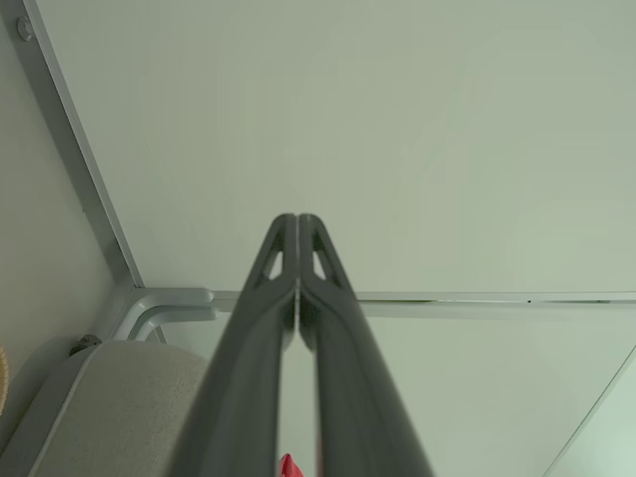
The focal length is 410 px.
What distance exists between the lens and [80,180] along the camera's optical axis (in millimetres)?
718

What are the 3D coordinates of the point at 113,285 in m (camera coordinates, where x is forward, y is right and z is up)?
(0.874, -0.455, -0.105)

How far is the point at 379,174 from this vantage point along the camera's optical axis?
71.5 cm

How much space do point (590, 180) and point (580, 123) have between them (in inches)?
4.33

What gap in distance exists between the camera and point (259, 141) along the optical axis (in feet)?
2.249

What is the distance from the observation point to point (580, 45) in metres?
0.585

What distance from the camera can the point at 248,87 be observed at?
63.4 centimetres

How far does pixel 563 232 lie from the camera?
75.7 centimetres

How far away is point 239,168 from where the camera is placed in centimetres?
71.3

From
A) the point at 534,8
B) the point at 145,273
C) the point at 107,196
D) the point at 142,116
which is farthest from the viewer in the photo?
the point at 145,273

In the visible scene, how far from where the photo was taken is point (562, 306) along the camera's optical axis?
2.690ft

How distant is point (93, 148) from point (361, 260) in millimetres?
535

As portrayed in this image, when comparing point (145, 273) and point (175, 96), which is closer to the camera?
point (175, 96)

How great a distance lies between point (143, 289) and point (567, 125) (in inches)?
33.80

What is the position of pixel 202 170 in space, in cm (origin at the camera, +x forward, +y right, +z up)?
(71.4, -20.5, 12.3)

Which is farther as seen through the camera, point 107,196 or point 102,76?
point 107,196

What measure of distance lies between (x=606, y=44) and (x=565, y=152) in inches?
6.51
